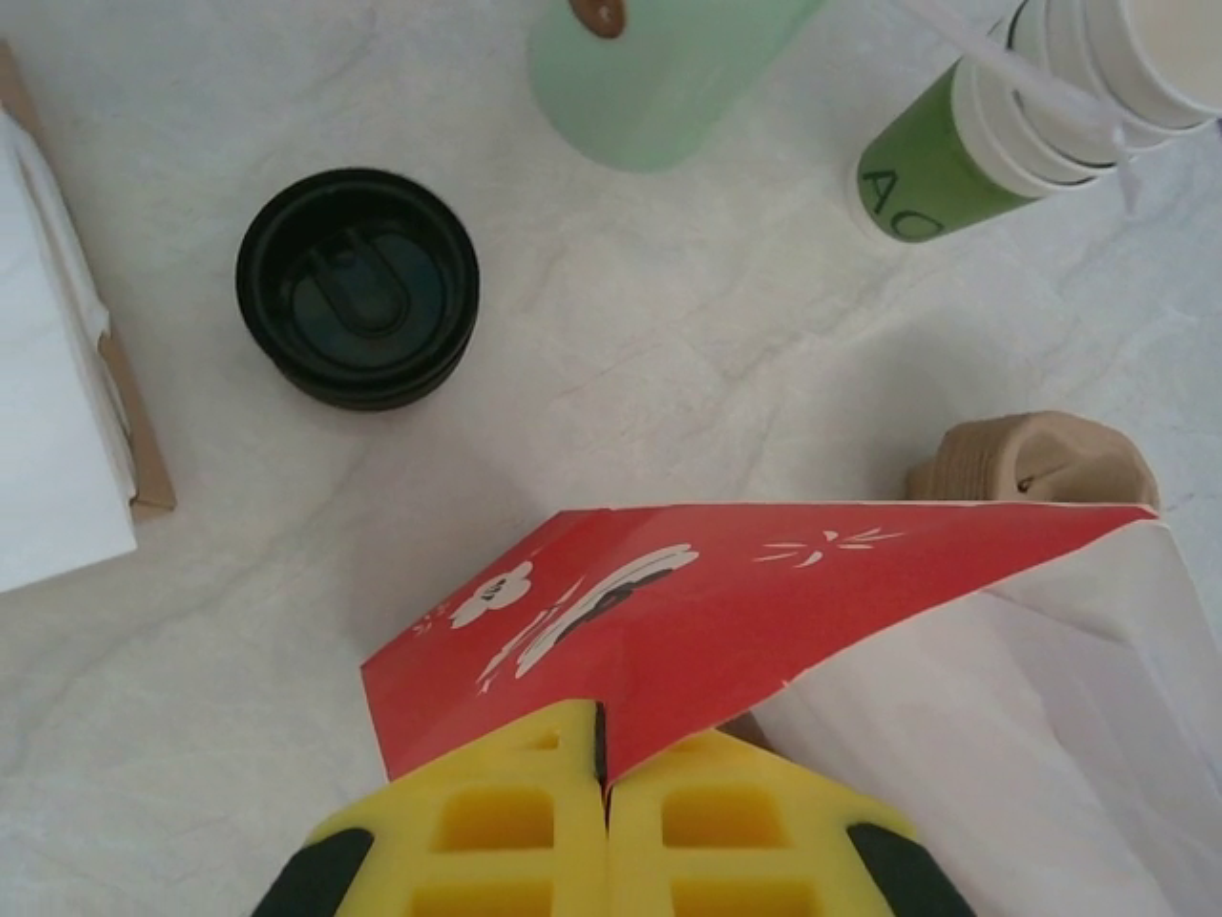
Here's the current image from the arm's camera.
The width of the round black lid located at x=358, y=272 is 3.6 inches.
